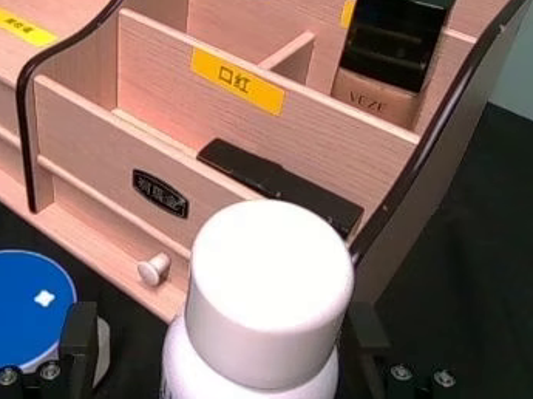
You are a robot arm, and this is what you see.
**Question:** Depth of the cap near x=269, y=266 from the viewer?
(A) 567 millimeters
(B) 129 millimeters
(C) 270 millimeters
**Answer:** B

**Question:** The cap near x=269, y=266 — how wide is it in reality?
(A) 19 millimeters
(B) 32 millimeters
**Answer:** B

